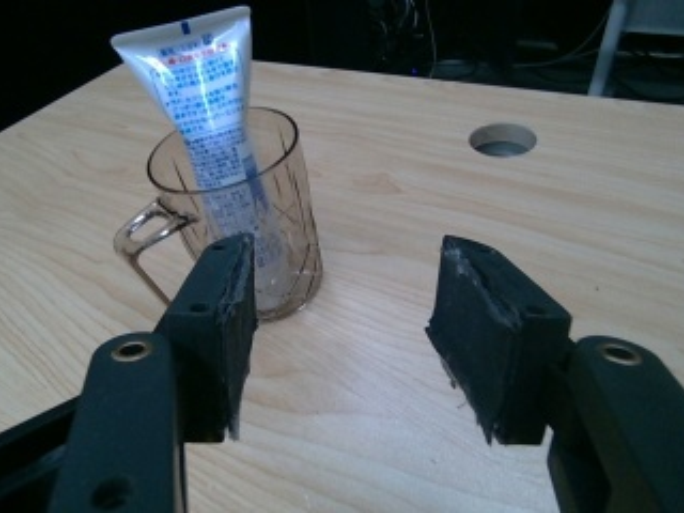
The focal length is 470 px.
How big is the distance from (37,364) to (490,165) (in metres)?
0.34

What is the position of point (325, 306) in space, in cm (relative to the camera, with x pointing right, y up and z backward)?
(-1.0, -3.0, -27.5)

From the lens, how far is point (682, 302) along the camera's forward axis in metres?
0.25

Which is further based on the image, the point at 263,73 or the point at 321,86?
the point at 263,73

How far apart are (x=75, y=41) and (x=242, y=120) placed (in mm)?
770

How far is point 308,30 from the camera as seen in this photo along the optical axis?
139.1 cm

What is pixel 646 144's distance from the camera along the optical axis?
1.137 feet

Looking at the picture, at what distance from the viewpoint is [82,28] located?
0.78 metres

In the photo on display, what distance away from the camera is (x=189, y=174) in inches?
9.65

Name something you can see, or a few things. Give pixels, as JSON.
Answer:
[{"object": "clear glass mug", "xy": [234, 219]}]

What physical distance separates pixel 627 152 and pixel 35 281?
1.443ft

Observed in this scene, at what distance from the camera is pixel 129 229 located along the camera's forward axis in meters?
0.21

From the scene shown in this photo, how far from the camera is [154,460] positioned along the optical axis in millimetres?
48

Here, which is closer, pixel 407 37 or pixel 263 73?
pixel 263 73

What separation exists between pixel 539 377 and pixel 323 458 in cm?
15.9

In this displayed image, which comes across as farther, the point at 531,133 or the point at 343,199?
the point at 531,133

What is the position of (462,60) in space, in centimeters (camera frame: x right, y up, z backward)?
(49.4, 80.7, -194.8)

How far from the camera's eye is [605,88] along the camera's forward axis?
1.53 metres
